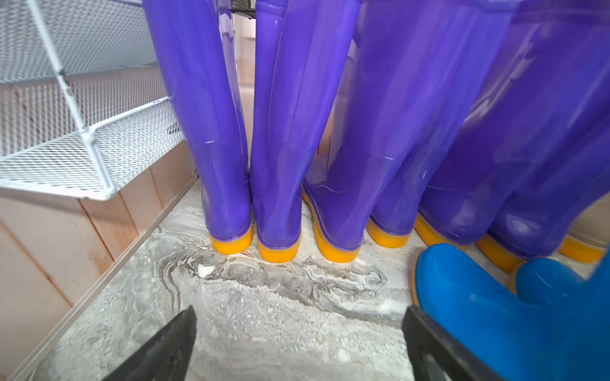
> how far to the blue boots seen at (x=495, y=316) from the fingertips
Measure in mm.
About 215 mm straight-line.
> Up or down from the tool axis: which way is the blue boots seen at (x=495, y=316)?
Move the gripper down.
